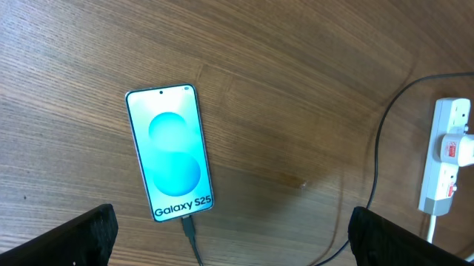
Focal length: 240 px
**Say whether the phone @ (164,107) is less than 3.2 inches from the pincer tips.**
no

